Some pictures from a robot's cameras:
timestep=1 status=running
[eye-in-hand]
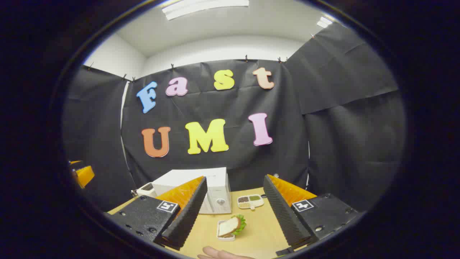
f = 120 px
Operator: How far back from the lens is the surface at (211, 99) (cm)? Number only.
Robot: 95.5
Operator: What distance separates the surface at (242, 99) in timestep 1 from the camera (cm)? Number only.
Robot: 94.6
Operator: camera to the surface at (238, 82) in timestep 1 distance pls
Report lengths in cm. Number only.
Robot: 96.5
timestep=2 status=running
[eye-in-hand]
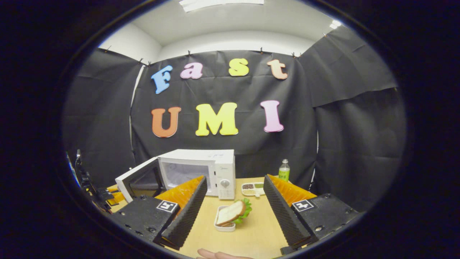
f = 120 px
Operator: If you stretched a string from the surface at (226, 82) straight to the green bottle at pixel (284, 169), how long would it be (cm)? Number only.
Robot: 90.1
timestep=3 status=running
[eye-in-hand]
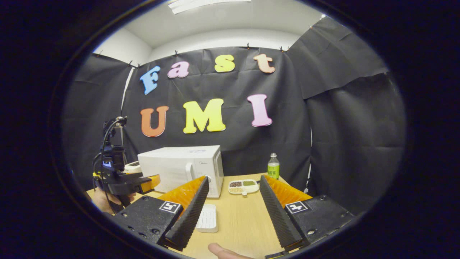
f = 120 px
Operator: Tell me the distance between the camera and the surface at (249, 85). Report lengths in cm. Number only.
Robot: 87.7
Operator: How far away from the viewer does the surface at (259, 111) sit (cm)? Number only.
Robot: 85.6
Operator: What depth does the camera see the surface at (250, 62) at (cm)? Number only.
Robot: 88.9
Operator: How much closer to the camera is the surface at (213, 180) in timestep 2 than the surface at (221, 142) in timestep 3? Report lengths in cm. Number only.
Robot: 35.9
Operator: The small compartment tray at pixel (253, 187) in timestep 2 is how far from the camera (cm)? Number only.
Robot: 60.4
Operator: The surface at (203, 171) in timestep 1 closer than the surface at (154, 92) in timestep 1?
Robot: yes
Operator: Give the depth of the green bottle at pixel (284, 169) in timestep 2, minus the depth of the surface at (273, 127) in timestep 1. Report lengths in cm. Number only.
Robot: -36.8
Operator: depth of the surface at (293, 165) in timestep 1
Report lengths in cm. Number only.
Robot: 86.2
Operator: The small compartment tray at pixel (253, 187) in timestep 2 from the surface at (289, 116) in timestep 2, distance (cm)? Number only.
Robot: 68.8
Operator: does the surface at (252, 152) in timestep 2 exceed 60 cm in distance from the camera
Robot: yes
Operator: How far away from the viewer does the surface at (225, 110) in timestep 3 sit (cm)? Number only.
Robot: 89.0
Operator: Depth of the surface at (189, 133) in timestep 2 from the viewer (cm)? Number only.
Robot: 93.1
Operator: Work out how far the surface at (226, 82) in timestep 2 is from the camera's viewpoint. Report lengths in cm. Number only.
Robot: 93.4
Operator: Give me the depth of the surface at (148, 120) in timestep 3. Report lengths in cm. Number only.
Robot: 82.9
